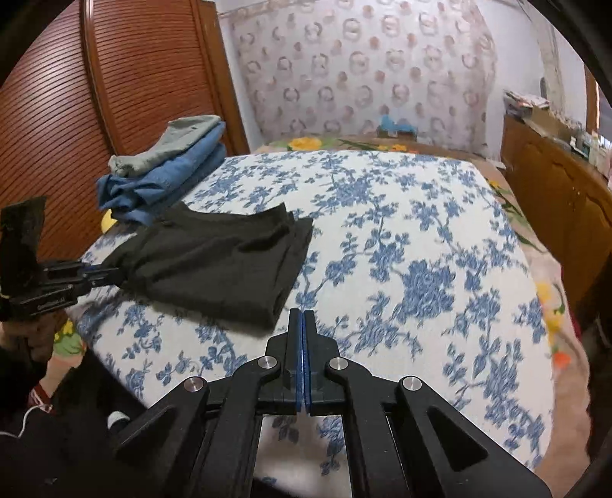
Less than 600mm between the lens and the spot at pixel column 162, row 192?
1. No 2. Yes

2

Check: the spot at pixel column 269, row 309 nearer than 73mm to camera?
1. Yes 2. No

2

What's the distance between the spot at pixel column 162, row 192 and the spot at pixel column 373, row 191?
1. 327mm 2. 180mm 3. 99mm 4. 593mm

1

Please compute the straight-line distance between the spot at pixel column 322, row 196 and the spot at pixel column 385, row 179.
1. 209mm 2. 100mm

2

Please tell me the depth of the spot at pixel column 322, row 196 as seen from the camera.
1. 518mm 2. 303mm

2

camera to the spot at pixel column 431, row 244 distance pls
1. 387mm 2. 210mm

2

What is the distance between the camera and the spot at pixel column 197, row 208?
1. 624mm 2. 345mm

2

